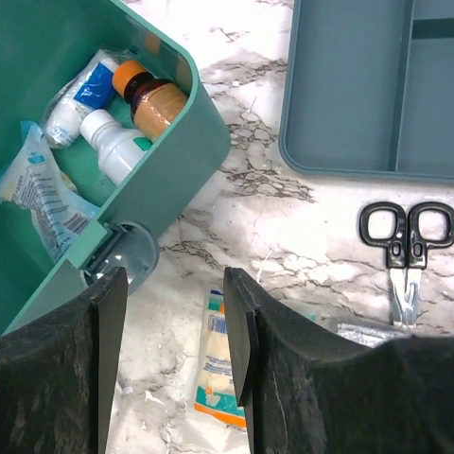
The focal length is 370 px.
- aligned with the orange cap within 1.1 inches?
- No.
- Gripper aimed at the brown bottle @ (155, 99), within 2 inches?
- Yes.
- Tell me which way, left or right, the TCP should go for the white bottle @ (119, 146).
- Left.
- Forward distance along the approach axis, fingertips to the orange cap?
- About 7.8 inches.
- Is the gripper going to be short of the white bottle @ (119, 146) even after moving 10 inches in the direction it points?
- No.
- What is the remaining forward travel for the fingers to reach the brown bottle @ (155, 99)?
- About 6.4 inches.
